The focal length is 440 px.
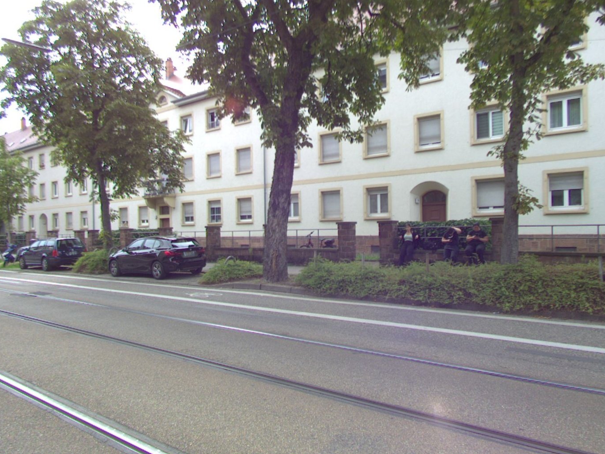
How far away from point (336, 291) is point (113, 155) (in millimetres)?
11452

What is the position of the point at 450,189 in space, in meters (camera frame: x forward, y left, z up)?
(19.67, -6.55, 1.60)

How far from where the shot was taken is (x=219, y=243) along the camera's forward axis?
20389 millimetres

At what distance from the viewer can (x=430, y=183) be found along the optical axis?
2048 centimetres

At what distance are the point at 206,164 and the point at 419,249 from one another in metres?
18.6

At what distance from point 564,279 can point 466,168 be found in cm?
1209

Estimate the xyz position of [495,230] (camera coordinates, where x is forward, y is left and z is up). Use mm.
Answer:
(12937, -5599, -96)

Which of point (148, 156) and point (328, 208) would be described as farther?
point (328, 208)

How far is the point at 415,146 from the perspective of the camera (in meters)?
20.6

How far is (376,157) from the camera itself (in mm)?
21807

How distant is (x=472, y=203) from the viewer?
1913 cm

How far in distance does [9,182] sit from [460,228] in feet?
75.9

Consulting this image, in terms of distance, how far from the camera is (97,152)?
17000 mm

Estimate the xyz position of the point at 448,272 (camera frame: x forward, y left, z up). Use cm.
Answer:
(945, -310, -94)

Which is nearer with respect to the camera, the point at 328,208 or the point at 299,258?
the point at 299,258

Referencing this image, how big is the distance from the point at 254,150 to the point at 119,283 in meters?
14.7

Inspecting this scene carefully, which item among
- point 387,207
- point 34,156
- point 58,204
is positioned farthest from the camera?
point 34,156

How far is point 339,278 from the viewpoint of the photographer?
10310mm

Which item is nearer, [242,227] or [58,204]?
[242,227]

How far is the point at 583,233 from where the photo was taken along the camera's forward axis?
659 inches

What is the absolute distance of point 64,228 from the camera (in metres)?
41.1

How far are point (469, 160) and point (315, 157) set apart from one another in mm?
8120

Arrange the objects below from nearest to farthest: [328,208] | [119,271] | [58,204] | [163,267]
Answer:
[163,267], [119,271], [328,208], [58,204]
